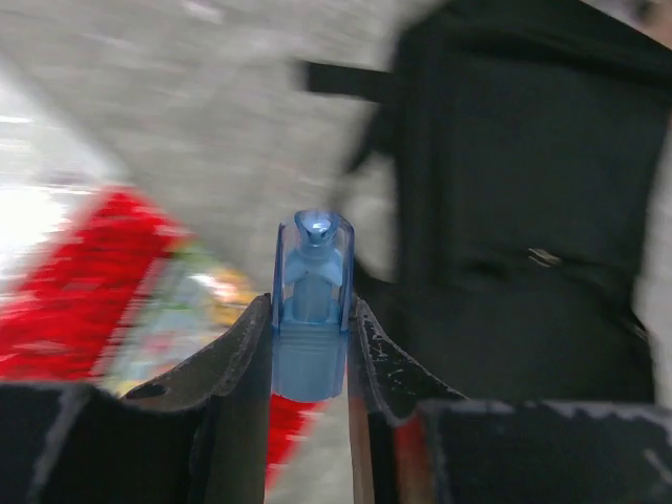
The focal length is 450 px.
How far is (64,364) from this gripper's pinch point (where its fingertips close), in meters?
0.18

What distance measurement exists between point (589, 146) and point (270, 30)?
11.25 inches

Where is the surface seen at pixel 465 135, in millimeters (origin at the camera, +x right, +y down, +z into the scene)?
(103, -92, 360)

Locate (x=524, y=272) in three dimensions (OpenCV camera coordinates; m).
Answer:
(0.165, 0.018, 0.395)

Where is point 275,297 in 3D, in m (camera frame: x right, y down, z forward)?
(-0.017, 0.013, 0.128)

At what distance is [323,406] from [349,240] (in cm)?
25.1

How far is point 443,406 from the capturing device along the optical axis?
3.5 cm

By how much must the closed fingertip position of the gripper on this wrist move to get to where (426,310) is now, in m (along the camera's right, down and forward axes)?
(0.077, 0.026, 0.199)

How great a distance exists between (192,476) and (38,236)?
23.6 cm

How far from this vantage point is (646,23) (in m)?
0.54

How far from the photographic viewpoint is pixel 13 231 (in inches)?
9.34

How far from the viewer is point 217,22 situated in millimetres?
312

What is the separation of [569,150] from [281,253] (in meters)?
0.35

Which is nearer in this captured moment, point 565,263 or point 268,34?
point 268,34

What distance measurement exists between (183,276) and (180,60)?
0.14 meters

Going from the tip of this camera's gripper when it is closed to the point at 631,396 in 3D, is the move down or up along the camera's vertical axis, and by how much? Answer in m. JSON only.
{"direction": "down", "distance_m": 0.130}

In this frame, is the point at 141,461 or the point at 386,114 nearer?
the point at 141,461

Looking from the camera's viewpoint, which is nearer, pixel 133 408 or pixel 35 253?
pixel 133 408

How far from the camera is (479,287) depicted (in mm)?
388

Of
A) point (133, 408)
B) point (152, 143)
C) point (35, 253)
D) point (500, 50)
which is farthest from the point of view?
point (500, 50)

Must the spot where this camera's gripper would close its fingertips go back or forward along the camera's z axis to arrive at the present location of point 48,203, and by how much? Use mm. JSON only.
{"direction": "forward", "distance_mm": 96}

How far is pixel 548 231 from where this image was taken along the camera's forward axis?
0.39 m

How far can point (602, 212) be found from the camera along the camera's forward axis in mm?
422

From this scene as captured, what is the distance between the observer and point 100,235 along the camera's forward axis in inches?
10.07

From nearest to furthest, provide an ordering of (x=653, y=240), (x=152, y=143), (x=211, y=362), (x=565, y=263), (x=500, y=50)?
(x=211, y=362) → (x=152, y=143) → (x=500, y=50) → (x=565, y=263) → (x=653, y=240)

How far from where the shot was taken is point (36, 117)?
243 mm

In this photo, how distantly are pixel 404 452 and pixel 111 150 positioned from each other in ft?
0.94
